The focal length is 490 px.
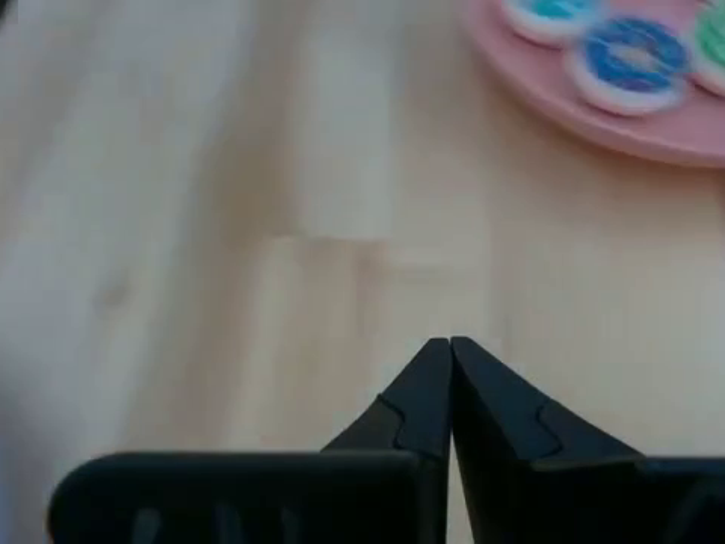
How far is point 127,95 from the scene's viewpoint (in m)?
0.238

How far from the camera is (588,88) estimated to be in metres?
0.180

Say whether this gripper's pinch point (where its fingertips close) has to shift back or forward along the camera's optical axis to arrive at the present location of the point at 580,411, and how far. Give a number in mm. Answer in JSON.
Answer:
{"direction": "forward", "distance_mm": 47}

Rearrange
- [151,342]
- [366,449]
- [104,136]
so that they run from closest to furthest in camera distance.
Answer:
[366,449]
[151,342]
[104,136]

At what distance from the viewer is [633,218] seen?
181mm

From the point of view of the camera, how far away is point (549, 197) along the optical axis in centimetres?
18.9

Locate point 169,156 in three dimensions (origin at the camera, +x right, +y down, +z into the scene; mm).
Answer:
(-83, -50, 220)

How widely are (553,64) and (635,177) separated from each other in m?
0.057

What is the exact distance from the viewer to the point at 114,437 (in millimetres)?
171

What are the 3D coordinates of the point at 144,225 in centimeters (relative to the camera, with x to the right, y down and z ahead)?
(-8.7, -1.8, 20.6)

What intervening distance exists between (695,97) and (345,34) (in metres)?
0.159

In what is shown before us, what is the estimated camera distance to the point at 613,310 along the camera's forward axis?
16.8cm

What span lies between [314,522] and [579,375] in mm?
147

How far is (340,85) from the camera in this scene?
8.91 inches

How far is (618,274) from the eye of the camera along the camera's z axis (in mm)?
173

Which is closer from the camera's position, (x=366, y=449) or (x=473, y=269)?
(x=366, y=449)

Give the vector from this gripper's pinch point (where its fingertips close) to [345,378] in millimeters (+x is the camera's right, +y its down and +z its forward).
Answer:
(-26, 16, 62)

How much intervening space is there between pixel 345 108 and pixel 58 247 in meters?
0.131

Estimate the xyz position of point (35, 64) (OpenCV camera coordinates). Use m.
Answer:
(-0.158, -0.101, 0.253)

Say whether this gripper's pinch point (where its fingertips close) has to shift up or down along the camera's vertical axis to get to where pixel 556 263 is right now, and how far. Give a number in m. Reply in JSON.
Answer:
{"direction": "up", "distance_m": 0.023}

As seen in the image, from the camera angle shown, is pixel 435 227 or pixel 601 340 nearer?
pixel 601 340

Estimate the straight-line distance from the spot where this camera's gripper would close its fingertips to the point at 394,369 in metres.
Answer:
0.063

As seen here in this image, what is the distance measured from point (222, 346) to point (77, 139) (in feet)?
0.411

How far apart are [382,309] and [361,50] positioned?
131mm

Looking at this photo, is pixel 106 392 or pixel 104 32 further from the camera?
pixel 104 32

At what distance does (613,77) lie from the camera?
0.182 m

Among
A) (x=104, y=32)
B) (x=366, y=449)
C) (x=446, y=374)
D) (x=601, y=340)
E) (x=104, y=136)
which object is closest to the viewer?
(x=366, y=449)
